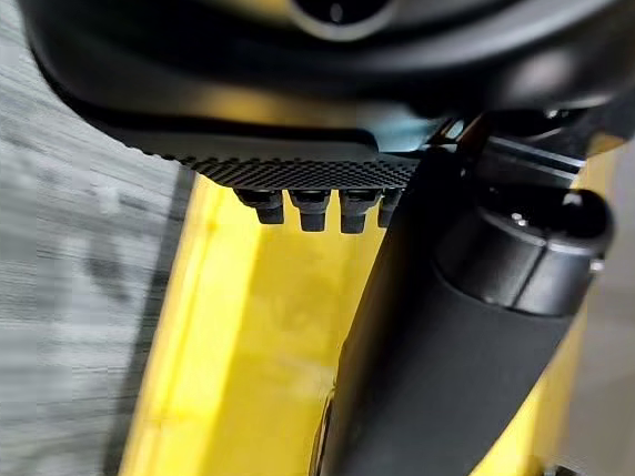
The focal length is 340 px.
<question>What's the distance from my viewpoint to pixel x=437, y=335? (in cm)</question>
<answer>The camera is 6.1 cm from pixel x=437, y=335.</answer>
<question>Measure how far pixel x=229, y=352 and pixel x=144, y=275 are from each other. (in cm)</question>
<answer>Looks like 21.9 cm.</answer>
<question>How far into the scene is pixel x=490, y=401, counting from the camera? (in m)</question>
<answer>Approximately 0.064 m.</answer>
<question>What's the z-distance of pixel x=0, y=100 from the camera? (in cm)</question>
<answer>I'd estimate 46.5 cm.</answer>
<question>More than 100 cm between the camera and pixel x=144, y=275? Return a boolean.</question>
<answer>false</answer>
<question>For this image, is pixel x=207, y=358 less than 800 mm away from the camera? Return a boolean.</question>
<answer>true</answer>
